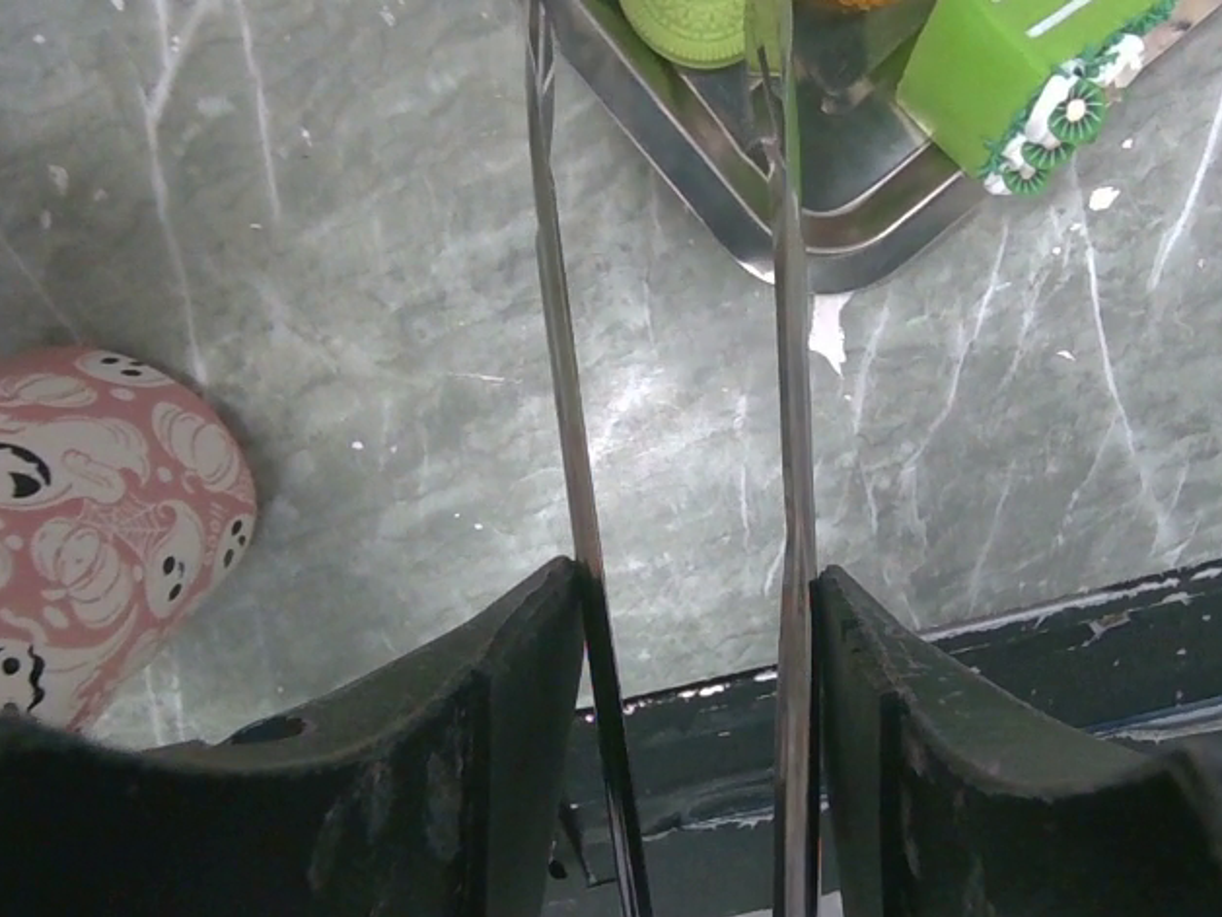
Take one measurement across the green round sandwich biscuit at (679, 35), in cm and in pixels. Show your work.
True size ≈ 2.6 cm
Endpoints: (639, 35), (744, 35)
Size in pixels = 744 − 639 = 105 px
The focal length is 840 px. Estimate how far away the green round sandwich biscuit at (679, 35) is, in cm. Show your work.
Distance = focal length × true size ÷ size in pixels = 840 × 2.6 ÷ 105 = 20.8 cm
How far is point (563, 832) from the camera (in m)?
0.319
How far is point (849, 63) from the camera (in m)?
0.221
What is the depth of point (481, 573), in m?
0.282
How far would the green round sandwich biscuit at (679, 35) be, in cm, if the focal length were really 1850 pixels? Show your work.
Distance = focal length × true size ÷ size in pixels = 1850 × 2.6 ÷ 105 = 45.8 cm
